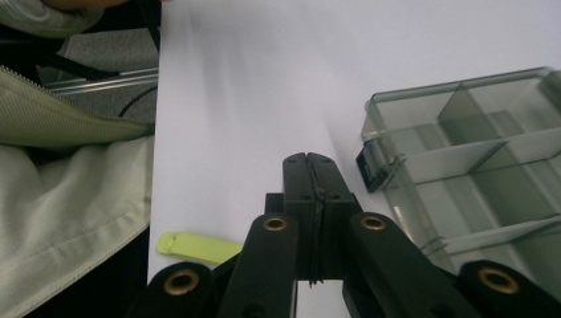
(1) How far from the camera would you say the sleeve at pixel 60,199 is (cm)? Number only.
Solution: 21.4
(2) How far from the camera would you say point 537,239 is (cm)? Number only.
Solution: 15.4
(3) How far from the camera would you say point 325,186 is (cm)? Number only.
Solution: 8.3
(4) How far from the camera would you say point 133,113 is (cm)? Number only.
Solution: 108.5
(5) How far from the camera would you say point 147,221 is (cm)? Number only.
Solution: 22.6
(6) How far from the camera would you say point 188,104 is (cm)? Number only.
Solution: 24.1
